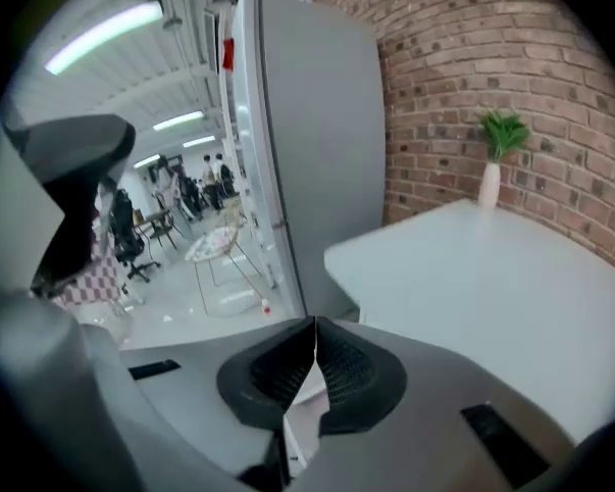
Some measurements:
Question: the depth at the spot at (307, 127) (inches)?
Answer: The spot at (307, 127) sits about 15.2 inches away.

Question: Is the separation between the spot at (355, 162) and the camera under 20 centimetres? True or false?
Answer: false

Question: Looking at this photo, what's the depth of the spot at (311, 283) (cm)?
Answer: Roughly 64.5 centimetres from the viewpoint.

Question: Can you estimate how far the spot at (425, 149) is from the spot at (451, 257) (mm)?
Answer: Somewhere around 543 millimetres.

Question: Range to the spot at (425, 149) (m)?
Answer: The camera is 0.432 metres from the spot at (425, 149).

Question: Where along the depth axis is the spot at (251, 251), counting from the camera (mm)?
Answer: I'd say 1723 millimetres.

